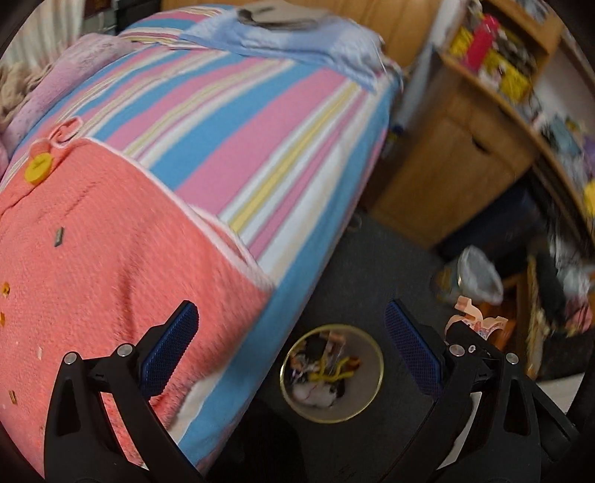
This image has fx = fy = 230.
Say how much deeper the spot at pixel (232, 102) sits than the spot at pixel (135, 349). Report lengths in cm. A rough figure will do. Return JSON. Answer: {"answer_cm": 28}
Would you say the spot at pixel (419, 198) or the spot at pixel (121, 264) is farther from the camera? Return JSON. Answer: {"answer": "spot at pixel (419, 198)"}
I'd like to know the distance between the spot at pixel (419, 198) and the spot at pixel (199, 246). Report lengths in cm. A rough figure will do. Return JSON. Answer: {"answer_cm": 79}
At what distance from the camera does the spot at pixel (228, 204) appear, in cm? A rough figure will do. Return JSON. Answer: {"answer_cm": 24}
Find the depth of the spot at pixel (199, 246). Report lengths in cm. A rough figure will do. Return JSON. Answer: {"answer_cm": 20}
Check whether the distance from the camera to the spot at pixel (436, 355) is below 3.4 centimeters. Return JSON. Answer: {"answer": false}
